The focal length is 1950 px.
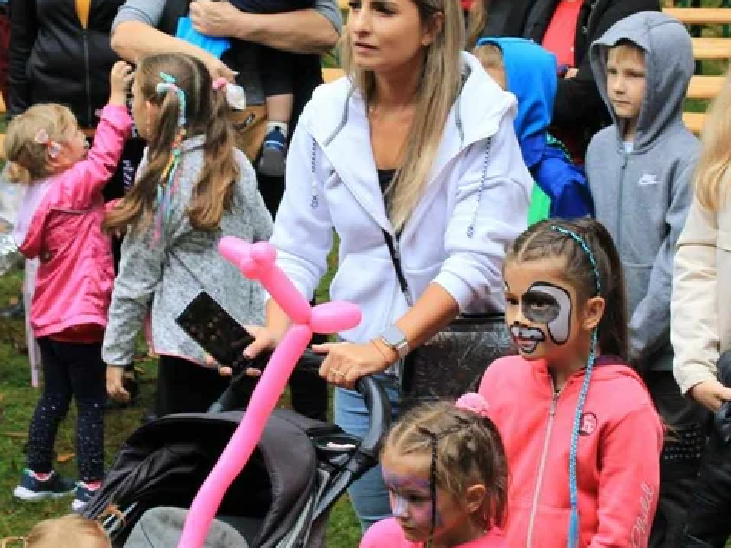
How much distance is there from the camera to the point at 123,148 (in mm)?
6669

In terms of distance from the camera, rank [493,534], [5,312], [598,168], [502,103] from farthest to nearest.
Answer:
[5,312] → [598,168] → [502,103] → [493,534]

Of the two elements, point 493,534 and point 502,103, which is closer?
point 493,534

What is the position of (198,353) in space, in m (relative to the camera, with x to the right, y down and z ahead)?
(-0.54, 0.26, 6.30)

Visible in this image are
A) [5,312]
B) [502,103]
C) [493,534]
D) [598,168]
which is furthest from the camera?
[5,312]

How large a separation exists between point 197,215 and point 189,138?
254 millimetres

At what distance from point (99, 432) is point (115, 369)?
43cm

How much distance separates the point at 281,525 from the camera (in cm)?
442

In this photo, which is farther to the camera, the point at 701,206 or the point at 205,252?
the point at 205,252

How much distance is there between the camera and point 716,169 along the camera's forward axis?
4.63m

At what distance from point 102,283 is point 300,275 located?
182 centimetres

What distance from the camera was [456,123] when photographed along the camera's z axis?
491cm

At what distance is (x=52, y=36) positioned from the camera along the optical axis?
7483 mm

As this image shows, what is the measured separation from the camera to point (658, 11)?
6035mm

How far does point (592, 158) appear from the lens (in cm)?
588

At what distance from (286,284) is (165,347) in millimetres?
2228

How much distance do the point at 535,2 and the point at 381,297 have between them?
6.64ft

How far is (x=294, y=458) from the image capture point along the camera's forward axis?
14.9 ft

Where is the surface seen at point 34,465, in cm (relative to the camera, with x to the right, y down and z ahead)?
(-120, 70, 708)

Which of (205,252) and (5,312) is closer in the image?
(205,252)

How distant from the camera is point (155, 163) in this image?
251 inches

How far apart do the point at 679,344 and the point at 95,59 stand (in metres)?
3.40

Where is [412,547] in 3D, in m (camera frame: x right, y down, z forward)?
(0.10, 0.57, 4.06)
